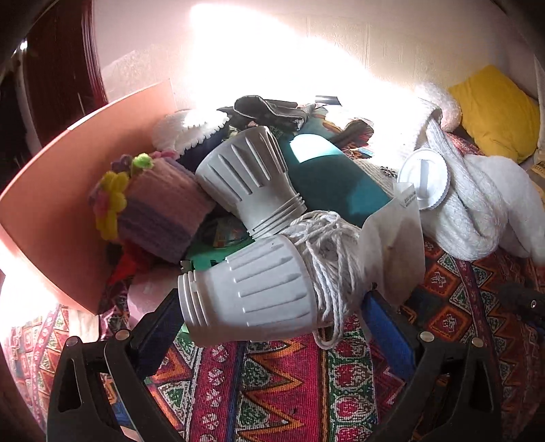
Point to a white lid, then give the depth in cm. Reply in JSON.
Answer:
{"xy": [424, 177], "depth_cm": 15.8}

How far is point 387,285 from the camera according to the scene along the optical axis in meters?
0.116

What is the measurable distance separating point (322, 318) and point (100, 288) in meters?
0.189

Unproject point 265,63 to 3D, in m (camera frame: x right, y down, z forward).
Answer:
(-0.023, -0.518, 0.502)

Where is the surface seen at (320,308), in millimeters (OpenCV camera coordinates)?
(23, 39, 96)

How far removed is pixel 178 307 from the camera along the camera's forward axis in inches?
3.75

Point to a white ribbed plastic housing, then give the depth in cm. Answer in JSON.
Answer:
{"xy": [252, 292], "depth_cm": 10.0}

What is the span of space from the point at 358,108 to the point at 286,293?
315 millimetres

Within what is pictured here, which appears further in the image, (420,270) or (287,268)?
(420,270)

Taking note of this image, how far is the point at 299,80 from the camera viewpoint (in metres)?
0.539

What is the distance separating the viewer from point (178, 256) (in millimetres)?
144

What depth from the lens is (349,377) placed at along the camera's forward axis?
0.347ft

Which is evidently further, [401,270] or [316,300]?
[401,270]

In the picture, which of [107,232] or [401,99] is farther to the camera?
[401,99]

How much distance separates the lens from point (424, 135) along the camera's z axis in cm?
17.4

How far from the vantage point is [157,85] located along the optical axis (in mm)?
225

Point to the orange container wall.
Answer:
[51, 221]

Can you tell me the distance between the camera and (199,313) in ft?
0.311

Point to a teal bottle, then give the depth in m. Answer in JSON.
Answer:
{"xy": [326, 180], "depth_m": 0.180}

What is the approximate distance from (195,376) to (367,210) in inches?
6.90

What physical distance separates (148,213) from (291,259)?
0.322 ft
